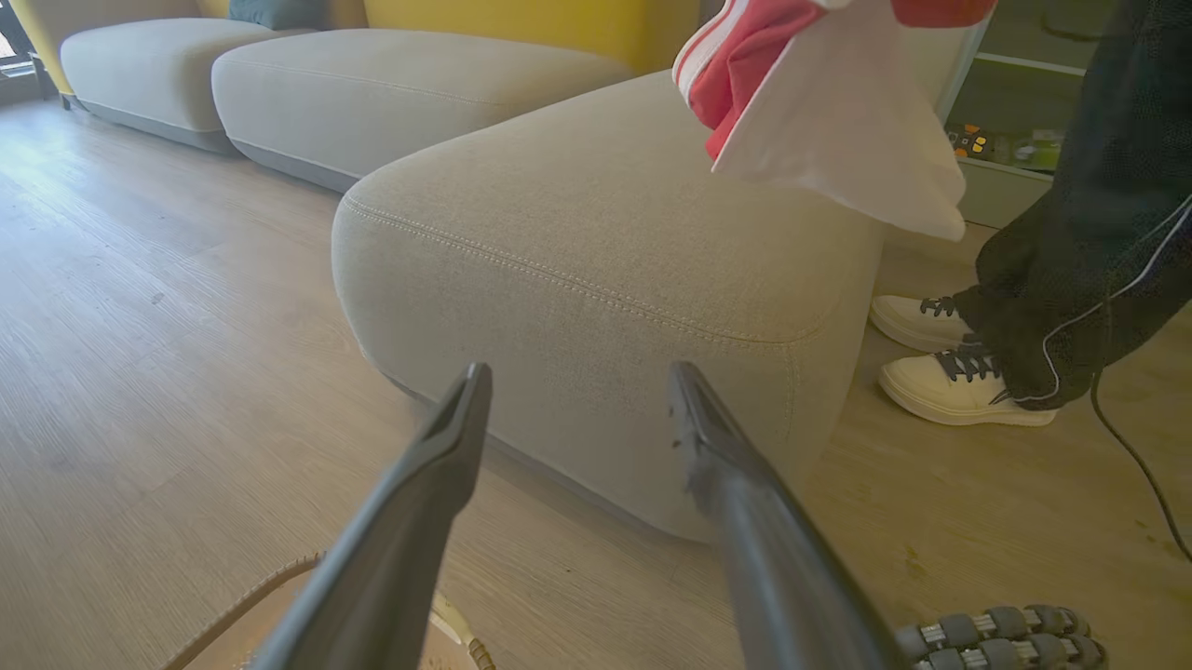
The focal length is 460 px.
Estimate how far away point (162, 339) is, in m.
0.808
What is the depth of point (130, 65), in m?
1.413
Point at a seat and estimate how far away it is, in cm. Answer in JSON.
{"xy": [577, 234], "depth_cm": 40.1}
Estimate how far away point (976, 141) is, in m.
1.289
